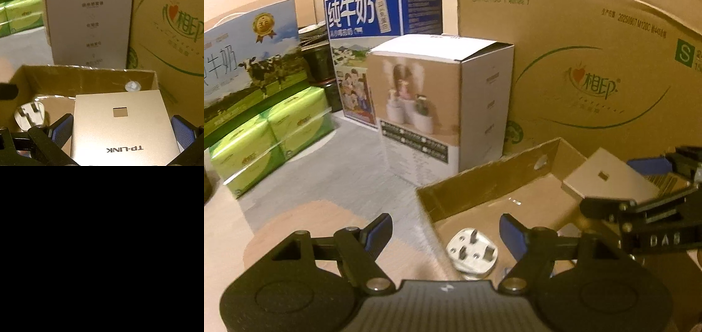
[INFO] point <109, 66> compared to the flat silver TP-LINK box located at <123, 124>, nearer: The flat silver TP-LINK box located at <123, 124>
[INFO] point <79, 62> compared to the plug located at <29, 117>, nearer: The plug located at <29, 117>
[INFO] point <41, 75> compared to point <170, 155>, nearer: Point <170, 155>
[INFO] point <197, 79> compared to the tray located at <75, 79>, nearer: Point <197, 79>
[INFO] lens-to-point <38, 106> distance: 25.7 centimetres
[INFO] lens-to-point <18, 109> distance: 25.1 centimetres
